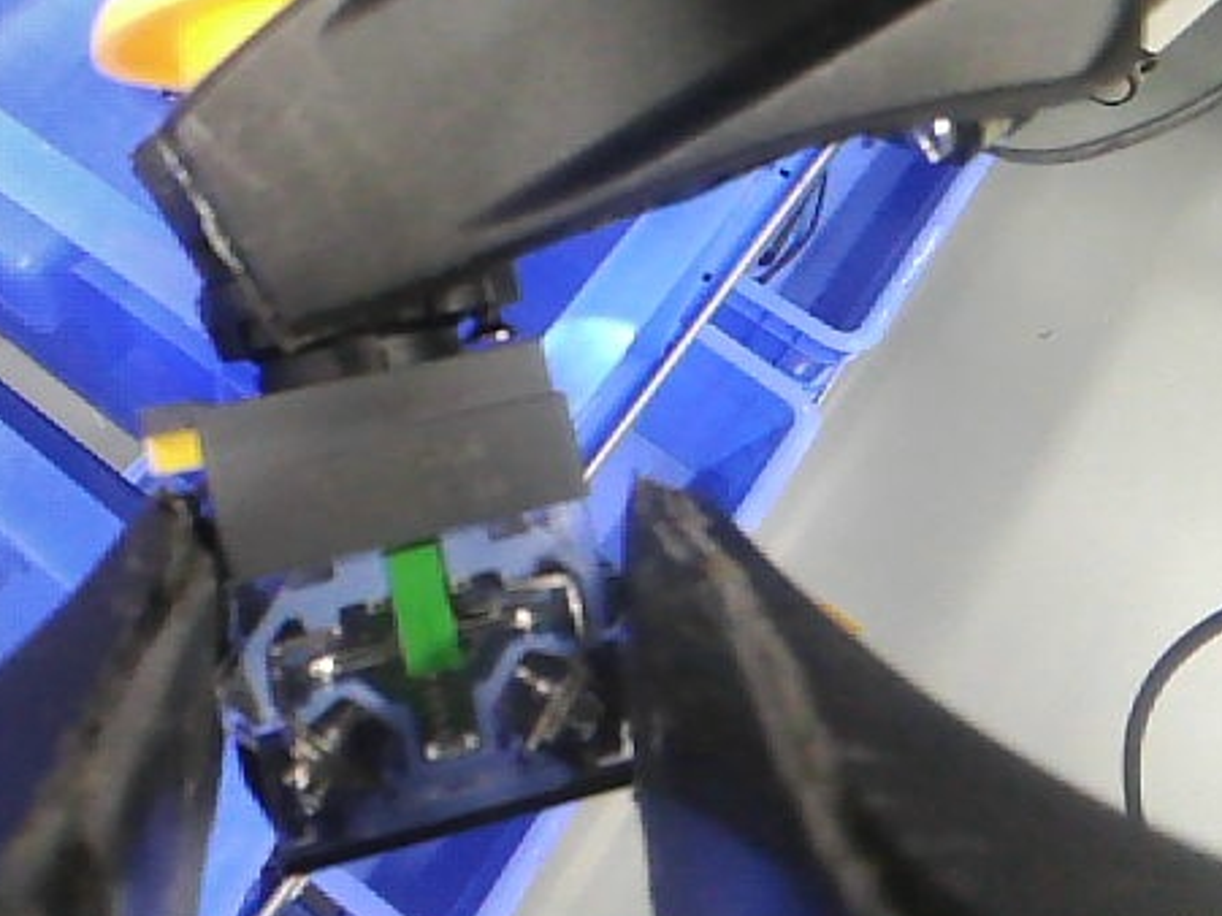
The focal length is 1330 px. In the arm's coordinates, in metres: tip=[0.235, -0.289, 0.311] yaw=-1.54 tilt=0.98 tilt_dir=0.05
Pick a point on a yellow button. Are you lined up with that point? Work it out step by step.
Yellow button: at (177, 453)
Spot straight below the gripper: (412, 668)
Gap right in the picture ≈ -0.021 m
Gap up in the picture ≈ 0.015 m
Picture right, in the arm's axes = (cos(yaw), sin(yaw)) = (cos(-1.54), sin(-1.54)) = (0.031, -1.000)
Picture up, in the arm's axes = (-sin(yaw), cos(yaw)) = (1.000, 0.031)
Move = gap right × picture right + gap up × picture up = -0.021 × (0.031, -1.000) + 0.015 × (1.000, 0.031) = (0.014, 0.021) m
Goal = tip + move = (0.235, -0.289) + (0.014, 0.021) = (0.249, -0.268) m
Distance to move = √(0.014² + 0.021²) = 0.025 m
Lined up (within 0.02 m)? 0.025 ≥ 0.02, so no
